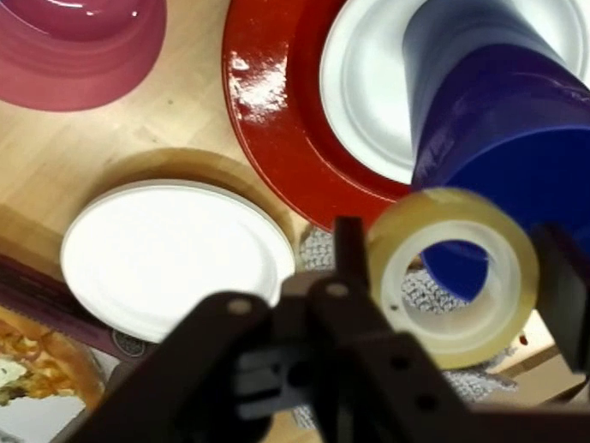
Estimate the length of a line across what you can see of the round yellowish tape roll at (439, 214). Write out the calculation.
Physical span ~ 4.7 cm
Edge pixels: (383, 214), (520, 331)
Span in pixels = sqrt((520 - 383)**2 + (331 - 214)**2) = 180 px
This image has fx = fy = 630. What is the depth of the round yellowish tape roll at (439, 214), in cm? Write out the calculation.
Distance from the camera = focal length * physical span / span in pixels = 630 * 4.7 / 180 = 16.4 cm
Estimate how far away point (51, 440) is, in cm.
57.5
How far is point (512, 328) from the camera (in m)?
0.16
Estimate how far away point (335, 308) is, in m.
0.12
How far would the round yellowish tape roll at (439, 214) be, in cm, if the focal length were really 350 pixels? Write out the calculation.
Distance from the camera = focal length * physical span / span in pixels = 350 * 4.7 / 180 = 9.1 cm
